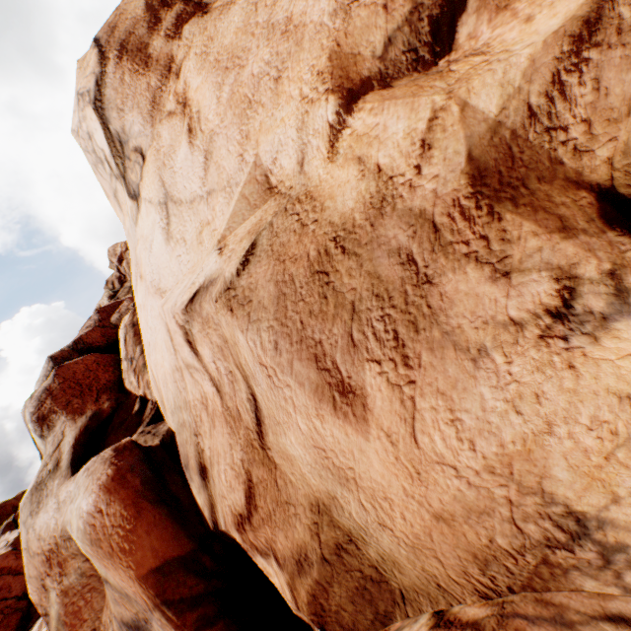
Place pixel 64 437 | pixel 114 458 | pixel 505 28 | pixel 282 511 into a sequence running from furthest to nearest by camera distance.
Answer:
pixel 64 437 → pixel 114 458 → pixel 282 511 → pixel 505 28

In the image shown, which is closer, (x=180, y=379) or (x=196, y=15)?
(x=180, y=379)

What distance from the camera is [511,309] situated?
6.70 ft

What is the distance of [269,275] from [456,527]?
2563 millimetres

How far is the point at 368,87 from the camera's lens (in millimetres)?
3076

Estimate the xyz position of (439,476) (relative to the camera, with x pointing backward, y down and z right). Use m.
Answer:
(-2.25, 1.15, 0.88)

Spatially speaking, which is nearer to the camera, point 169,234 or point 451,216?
point 451,216

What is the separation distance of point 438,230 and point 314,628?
5.14 m

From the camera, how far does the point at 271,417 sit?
3.23 m

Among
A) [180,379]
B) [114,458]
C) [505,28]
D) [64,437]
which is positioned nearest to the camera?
[505,28]

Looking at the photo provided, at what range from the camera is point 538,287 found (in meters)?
1.98

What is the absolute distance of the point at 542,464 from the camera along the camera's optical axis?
6.12 ft

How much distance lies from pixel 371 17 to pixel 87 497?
24.5 ft

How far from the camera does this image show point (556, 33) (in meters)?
2.08

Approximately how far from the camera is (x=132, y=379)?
9.91 metres

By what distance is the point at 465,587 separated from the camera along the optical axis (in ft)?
7.99

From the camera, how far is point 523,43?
224cm

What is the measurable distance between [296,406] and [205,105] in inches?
182

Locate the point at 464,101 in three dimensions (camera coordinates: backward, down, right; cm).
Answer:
(-244, -166, 115)

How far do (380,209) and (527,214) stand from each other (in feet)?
3.51

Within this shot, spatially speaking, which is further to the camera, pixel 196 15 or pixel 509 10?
pixel 196 15

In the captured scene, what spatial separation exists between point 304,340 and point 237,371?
1.07 m

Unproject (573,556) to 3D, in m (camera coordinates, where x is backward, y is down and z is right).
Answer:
(-1.96, 1.50, 1.60)
